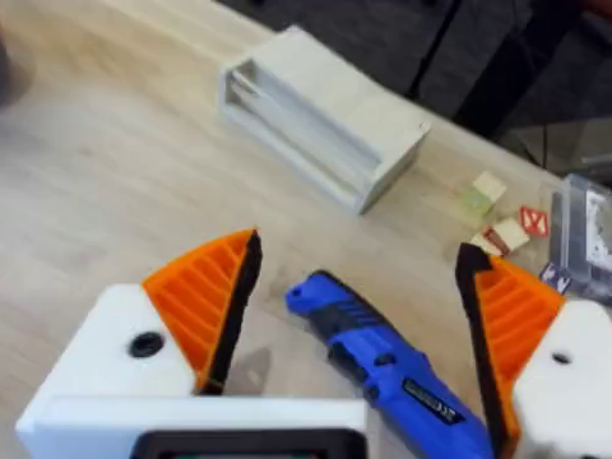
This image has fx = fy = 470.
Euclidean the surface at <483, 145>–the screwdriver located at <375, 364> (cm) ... 32.3
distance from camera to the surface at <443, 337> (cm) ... 39.7
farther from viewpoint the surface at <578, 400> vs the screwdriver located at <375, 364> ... screwdriver located at <375, 364>
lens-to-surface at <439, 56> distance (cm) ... 205.4
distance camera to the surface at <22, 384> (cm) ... 32.7
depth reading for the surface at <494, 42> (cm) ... 220.9
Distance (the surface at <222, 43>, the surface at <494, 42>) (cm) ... 208.6
